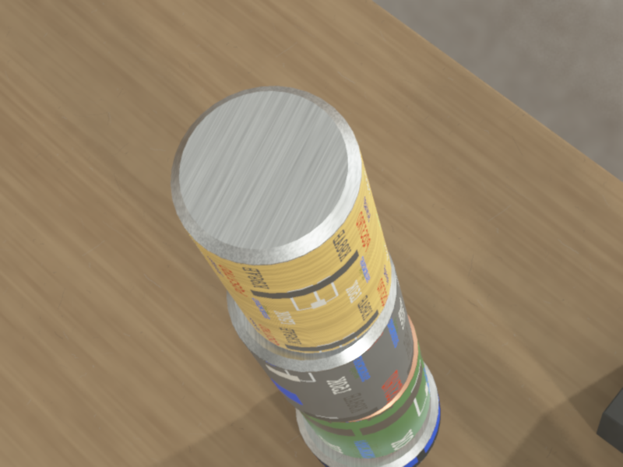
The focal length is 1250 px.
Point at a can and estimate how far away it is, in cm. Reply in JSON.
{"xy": [285, 216], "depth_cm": 41.5}
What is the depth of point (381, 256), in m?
0.488
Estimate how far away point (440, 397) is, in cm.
76.9
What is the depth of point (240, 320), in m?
0.535
